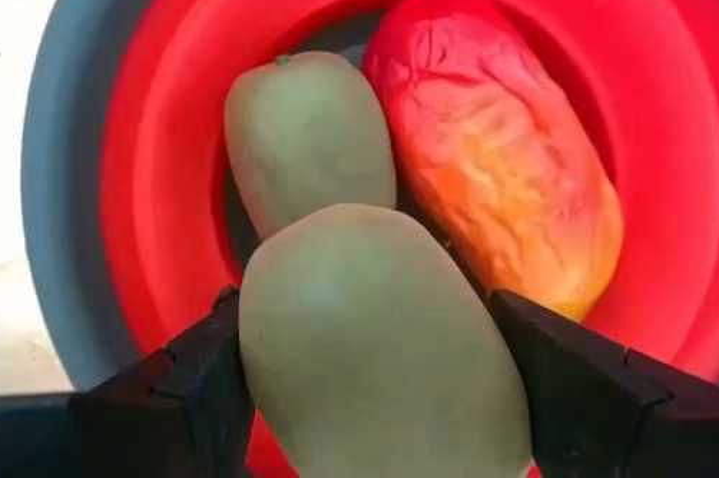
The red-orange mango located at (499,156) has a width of 0.05 meters.
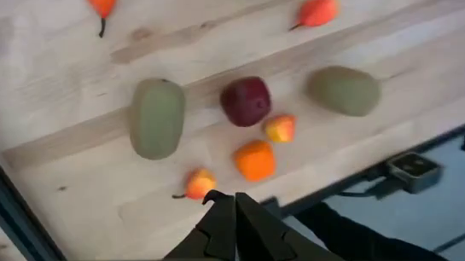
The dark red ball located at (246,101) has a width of 0.04 meters.
